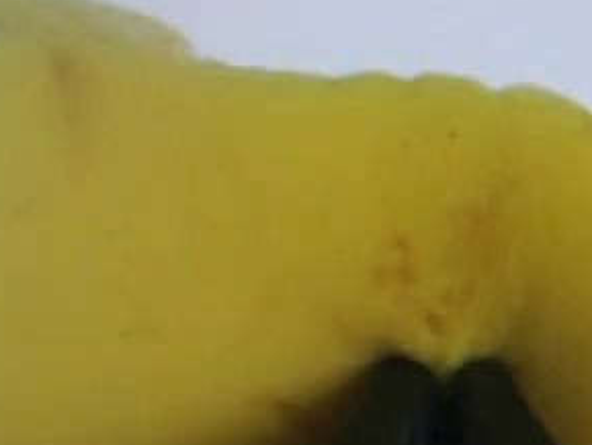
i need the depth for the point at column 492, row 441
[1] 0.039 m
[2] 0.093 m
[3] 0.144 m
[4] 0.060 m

[2]

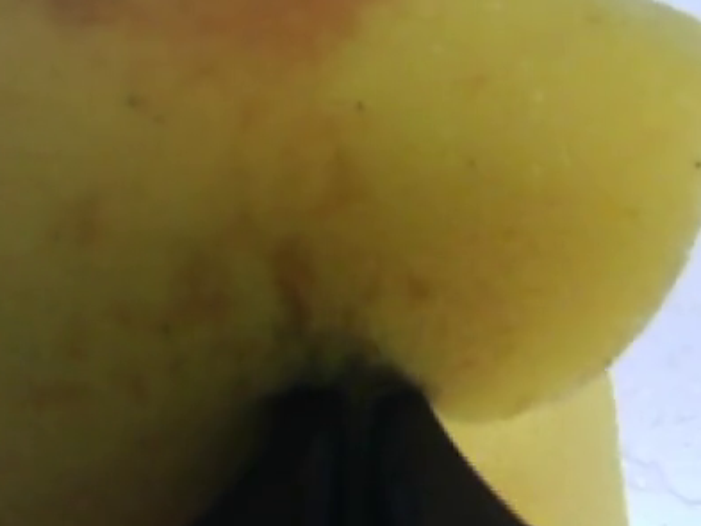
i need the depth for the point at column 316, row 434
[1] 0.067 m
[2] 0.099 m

[2]

